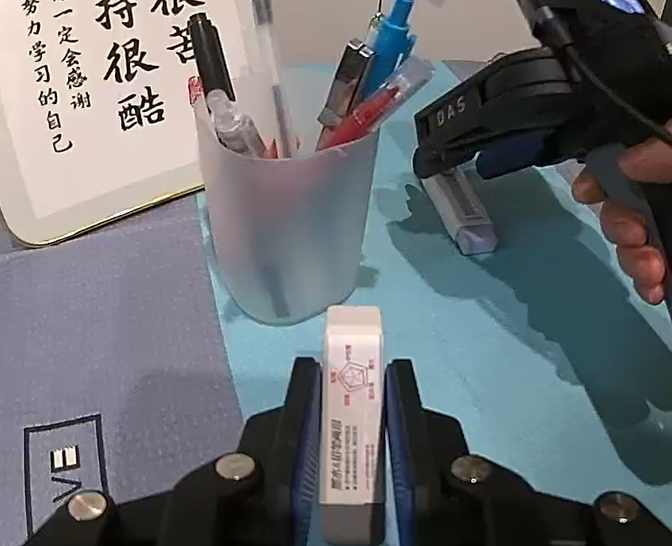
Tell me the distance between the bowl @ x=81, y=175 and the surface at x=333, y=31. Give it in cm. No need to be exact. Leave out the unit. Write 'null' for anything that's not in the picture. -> null
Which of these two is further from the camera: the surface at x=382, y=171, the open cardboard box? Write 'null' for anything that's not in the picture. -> null
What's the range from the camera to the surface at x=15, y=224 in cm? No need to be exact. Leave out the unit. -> 24
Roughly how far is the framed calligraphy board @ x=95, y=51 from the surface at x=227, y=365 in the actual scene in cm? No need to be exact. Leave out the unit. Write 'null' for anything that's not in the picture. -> 19
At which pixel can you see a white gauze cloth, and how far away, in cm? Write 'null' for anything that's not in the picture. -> null
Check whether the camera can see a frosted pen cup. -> yep
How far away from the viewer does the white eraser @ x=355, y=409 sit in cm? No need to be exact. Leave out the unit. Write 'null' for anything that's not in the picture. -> 12
